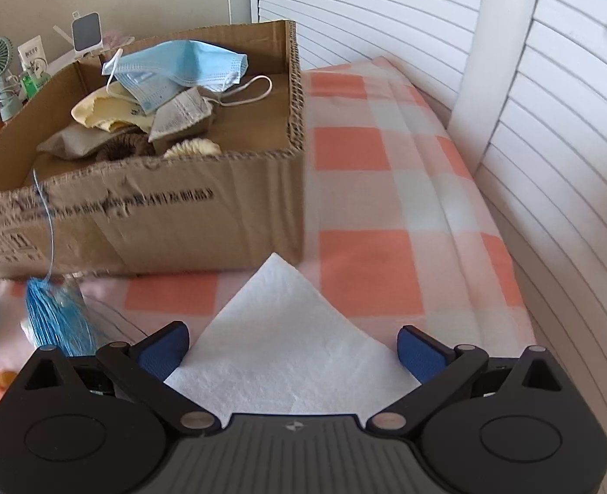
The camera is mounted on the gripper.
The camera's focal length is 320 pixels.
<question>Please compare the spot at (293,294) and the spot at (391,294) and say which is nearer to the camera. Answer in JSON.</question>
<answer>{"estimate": "spot at (293,294)"}</answer>
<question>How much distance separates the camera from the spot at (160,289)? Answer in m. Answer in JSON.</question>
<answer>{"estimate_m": 0.169}</answer>
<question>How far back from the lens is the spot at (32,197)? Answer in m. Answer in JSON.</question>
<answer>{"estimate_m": 0.111}</answer>
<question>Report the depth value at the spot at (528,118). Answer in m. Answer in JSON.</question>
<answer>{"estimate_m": 0.199}</answer>
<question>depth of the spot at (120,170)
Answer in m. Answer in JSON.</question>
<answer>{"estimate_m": 0.109}</answer>
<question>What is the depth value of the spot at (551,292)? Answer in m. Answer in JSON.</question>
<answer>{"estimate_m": 0.227}</answer>
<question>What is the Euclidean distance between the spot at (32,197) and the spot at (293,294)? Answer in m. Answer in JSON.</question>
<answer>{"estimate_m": 0.132}</answer>
